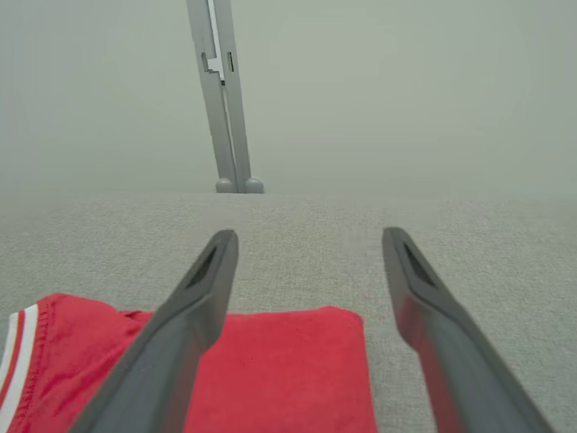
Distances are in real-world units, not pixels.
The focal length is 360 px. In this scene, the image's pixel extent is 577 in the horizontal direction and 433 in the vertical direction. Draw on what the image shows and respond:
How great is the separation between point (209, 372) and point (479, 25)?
69.7cm

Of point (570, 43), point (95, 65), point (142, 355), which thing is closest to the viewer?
point (142, 355)

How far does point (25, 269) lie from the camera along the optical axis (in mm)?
344

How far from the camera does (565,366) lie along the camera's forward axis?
23.0 centimetres

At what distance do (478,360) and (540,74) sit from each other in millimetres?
775

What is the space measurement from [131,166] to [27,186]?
28.3cm

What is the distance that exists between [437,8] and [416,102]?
0.16m

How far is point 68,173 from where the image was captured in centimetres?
84.6

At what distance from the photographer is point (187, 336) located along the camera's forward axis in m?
0.07

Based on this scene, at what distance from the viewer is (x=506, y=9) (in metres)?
0.60

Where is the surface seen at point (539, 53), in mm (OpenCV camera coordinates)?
(452, -293, 626)

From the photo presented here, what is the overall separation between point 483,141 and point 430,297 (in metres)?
0.75

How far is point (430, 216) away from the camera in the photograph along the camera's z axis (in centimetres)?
39.8

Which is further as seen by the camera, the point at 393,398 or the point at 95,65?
the point at 95,65

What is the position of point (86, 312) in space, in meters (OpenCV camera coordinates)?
(-0.131, 0.063, 0.236)

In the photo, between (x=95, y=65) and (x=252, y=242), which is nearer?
(x=252, y=242)

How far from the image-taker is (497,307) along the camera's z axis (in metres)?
0.28

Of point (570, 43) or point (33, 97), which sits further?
point (33, 97)

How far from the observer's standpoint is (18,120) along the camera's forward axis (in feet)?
2.60

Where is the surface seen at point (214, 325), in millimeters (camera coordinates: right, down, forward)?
(-17, 26, 85)

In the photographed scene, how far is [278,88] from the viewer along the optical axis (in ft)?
2.30

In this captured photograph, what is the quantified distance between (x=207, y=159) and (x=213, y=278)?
0.74m

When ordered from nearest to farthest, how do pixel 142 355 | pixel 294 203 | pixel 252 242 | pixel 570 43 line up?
pixel 142 355, pixel 252 242, pixel 294 203, pixel 570 43
